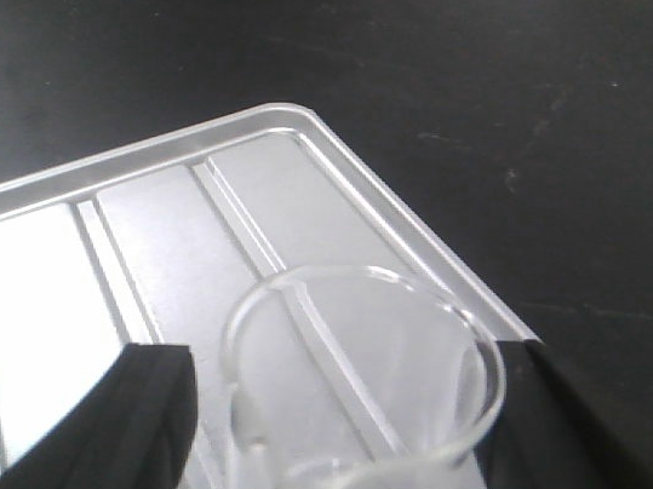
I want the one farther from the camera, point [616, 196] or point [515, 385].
Point [616, 196]
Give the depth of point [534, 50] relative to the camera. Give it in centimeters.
About 30.7 cm
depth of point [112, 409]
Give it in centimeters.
About 8.7 cm
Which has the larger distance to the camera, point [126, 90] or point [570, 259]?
Point [126, 90]
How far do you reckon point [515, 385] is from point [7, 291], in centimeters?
About 15.9 cm
